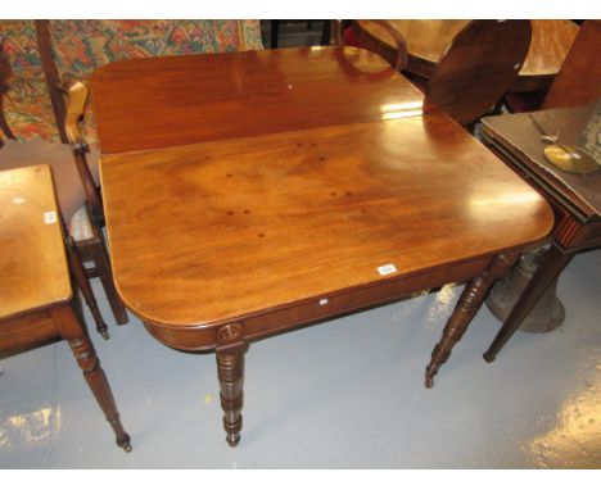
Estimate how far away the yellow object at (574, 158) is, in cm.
109.3
